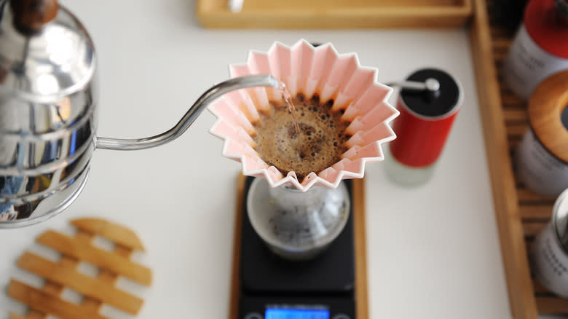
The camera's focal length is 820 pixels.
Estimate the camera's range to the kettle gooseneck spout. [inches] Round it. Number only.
22

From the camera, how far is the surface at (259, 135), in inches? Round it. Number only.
26

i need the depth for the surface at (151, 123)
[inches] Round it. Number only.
33

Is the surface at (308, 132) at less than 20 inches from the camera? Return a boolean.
false

